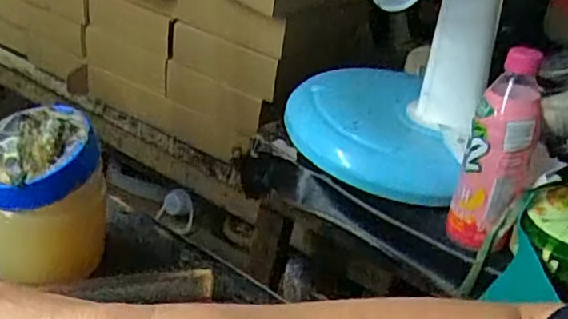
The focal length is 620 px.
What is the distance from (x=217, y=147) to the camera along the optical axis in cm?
117.7

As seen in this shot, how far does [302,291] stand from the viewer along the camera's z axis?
1142 millimetres

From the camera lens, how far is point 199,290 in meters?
0.387

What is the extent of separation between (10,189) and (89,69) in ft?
2.998

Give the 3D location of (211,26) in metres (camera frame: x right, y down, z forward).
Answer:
(-0.115, -0.210, 0.965)

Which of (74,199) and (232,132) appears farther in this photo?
(232,132)

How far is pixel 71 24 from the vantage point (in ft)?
3.993

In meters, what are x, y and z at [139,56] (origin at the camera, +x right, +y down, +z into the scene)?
(-0.264, -0.189, 1.111)

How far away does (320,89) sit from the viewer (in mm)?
815

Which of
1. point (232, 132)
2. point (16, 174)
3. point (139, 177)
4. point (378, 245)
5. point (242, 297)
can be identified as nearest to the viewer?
point (16, 174)

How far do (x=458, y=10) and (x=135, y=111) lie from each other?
0.698m

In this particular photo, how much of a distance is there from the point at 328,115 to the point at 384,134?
7.0cm

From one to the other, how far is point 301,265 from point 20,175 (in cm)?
78.8

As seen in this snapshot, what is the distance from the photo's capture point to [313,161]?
739mm

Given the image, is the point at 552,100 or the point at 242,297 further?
the point at 552,100

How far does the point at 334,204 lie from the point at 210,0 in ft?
1.344

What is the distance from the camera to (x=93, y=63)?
1.181 meters

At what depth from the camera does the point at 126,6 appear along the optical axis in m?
1.099

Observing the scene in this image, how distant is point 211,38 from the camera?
3.213 feet

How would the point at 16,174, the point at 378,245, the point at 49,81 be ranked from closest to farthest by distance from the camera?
the point at 16,174, the point at 378,245, the point at 49,81

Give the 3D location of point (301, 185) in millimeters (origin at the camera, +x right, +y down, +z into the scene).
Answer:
(21, 31, 756)

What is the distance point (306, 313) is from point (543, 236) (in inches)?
14.68
